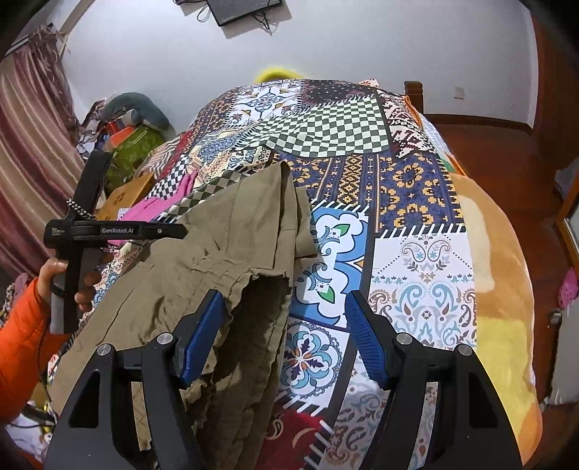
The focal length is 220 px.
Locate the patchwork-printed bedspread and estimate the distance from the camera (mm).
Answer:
(416,275), 168 mm

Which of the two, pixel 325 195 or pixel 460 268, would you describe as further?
pixel 325 195

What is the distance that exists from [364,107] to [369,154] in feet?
0.521

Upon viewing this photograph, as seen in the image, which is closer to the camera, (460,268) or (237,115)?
(460,268)

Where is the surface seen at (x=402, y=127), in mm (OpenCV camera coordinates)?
(189, -177, 283)

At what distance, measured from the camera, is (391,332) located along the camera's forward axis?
7.7 cm

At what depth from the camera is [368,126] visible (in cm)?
33.1

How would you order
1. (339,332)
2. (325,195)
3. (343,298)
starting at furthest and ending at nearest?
(325,195), (343,298), (339,332)

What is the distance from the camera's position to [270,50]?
99.0cm

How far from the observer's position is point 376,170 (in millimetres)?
268

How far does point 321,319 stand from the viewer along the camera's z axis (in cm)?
17.5

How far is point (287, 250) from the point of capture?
18.7 cm

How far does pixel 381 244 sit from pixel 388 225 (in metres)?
0.025

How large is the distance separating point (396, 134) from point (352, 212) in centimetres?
17.3

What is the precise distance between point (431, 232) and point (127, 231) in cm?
30.6

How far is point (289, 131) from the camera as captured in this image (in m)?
0.412

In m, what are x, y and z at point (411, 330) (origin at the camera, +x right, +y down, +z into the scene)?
(0.100, 0.071, 0.141)

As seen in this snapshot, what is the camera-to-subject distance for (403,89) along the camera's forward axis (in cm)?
105.3
